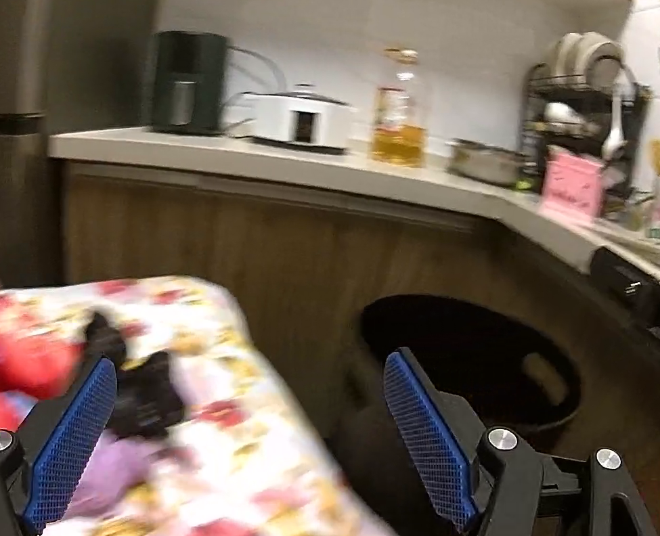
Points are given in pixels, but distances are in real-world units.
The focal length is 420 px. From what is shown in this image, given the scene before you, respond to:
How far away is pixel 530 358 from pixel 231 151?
0.629 m

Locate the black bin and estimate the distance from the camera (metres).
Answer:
(554, 363), 0.367 metres

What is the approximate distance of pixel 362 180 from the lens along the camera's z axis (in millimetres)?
794

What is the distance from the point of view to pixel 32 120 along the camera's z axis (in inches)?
24.88

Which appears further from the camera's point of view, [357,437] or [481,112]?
[481,112]

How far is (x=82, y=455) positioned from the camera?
0.261ft

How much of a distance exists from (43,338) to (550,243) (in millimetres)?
695

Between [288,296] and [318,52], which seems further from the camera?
[318,52]

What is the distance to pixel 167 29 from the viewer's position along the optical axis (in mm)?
1136

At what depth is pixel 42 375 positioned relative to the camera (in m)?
0.229

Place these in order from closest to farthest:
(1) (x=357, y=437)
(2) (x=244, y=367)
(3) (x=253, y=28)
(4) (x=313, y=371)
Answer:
1. (1) (x=357, y=437)
2. (2) (x=244, y=367)
3. (4) (x=313, y=371)
4. (3) (x=253, y=28)

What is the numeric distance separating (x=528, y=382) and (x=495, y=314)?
0.276ft

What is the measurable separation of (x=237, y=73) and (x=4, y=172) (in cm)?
82.2

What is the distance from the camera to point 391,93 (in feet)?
3.517

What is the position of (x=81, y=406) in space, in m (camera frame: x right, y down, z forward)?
(-0.058, 0.034, 0.082)

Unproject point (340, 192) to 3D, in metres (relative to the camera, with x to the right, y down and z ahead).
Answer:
(0.022, -0.150, 0.817)

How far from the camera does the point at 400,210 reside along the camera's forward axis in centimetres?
83.7

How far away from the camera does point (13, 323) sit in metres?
0.237

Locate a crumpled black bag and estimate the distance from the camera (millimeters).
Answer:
(141, 390), 238 millimeters
